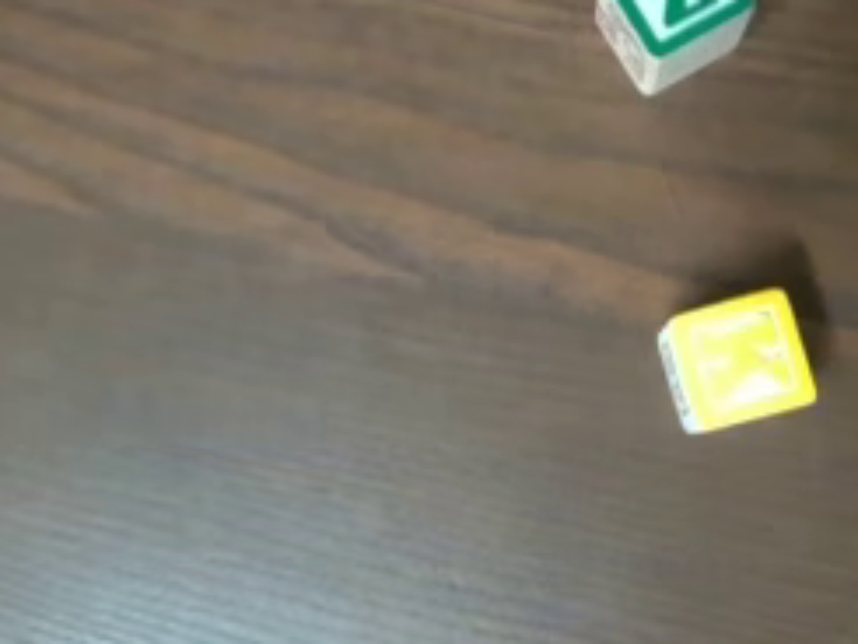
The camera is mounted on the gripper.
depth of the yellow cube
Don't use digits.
Eleven inches.
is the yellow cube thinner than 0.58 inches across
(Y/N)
N.
